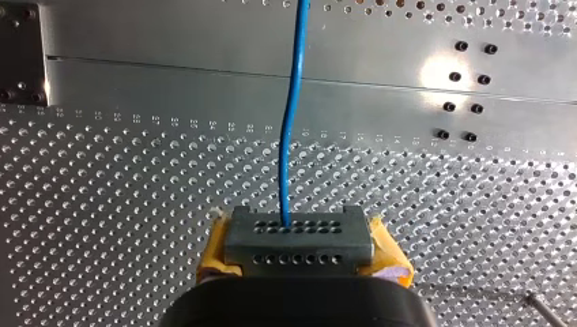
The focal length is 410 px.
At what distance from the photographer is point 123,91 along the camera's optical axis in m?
0.43

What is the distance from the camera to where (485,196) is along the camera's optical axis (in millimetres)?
464

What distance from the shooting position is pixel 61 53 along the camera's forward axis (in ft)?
1.36

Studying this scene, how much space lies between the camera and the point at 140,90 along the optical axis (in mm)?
426

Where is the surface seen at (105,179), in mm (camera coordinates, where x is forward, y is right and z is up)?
(455, -204, -5)

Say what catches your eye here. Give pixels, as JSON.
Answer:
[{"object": "cable", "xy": [286, 136]}]

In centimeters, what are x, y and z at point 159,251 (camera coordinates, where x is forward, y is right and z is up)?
(48.2, -15.3, -9.0)

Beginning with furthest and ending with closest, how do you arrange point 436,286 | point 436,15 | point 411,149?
point 436,286 > point 411,149 > point 436,15

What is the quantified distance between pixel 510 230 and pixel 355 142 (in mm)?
214

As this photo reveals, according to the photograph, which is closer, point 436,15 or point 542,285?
point 436,15

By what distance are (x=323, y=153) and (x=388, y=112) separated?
3.20 inches

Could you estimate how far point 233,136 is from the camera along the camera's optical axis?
44.1cm

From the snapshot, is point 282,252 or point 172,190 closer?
point 282,252

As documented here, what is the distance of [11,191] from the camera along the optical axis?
0.46m

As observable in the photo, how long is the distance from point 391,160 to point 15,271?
462 millimetres

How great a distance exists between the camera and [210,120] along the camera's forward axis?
436 millimetres

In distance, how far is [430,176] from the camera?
456mm

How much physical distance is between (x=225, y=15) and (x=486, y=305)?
0.45 meters
